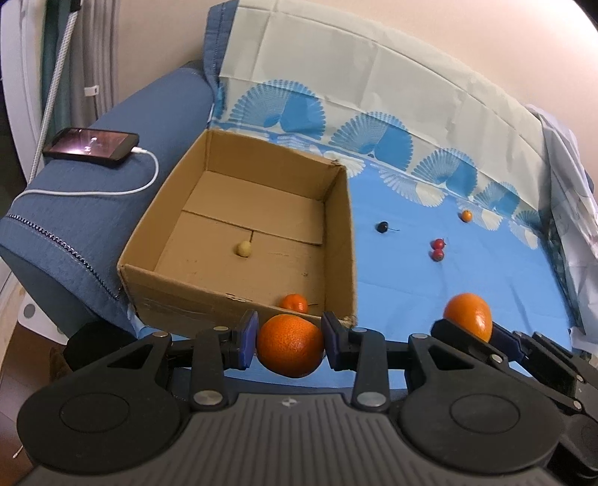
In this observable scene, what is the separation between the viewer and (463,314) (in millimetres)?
143

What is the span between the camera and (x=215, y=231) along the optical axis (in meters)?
0.472

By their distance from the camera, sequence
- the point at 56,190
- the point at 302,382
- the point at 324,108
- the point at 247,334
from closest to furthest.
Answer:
the point at 247,334 → the point at 56,190 → the point at 302,382 → the point at 324,108

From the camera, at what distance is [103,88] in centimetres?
71.2

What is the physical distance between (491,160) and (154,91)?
1.080 meters

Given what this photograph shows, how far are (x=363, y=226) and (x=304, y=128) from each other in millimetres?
350

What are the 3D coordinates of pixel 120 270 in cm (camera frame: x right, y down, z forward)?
(-19.3, 2.4, 27.0)

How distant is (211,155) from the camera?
533 millimetres

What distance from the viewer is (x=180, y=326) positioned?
34.6 centimetres

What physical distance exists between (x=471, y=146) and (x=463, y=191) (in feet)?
0.576

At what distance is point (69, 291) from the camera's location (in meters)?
0.231

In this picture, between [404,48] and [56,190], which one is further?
[404,48]

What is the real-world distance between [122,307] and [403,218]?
26.02 inches

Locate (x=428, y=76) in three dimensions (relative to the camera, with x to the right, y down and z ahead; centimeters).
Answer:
(40.7, -51.8, 63.7)

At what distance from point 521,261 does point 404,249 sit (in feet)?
1.881

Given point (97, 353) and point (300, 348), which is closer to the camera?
point (300, 348)

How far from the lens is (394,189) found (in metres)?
0.763

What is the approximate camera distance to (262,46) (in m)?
0.603

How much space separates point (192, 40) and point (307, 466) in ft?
3.512

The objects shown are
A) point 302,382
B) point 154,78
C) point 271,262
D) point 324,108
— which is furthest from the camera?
point 154,78

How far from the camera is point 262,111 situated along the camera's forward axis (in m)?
0.717

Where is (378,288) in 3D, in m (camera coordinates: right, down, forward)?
(0.169, 0.074, 0.521)

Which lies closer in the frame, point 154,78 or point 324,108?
point 324,108
